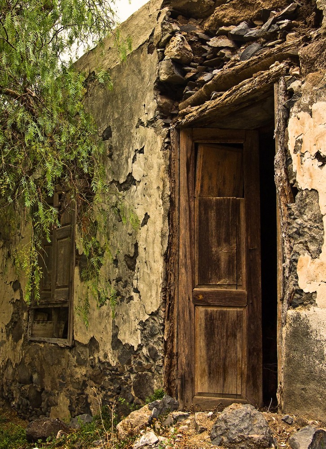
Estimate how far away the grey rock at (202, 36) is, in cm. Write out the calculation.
Endpoints: (195, 33), (210, 39)
Physical span ≈ 12.8 cm
Span in the image = √((210 - 195)² + (39 - 33)²) = 16 px
Focal length ≈ 510 px
Depth = focal length × physical span / span in the image = 510 × 12.8 / 16 = 408.0 cm
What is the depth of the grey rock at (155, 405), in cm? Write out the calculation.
Endpoints: (147, 405), (161, 400)
Physical span ≈ 10.2 cm
Span in the image = √((161 - 147)² + (405 - 400)²) = 15 px
Depth = focal length × physical span / span in the image = 510 × 10.2 / 15 = 346.8 cm
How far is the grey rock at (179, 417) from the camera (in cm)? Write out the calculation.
Endpoints: (172, 418), (189, 414)
Physical span ≈ 12.4 cm
Span in the image = √((189 - 172)² + (418 - 414)²) = 17 px
Depth = focal length × physical span / span in the image = 510 × 12.4 / 17 = 372.0 cm
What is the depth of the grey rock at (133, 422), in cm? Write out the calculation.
Endpoints: (118, 437), (150, 410)
Physical span ≈ 28.9 cm
Span in the image = √((150 - 118)² + (437 - 410)²) = 42 px
Depth = focal length × physical span / span in the image = 510 × 28.9 / 42 = 350.9 cm
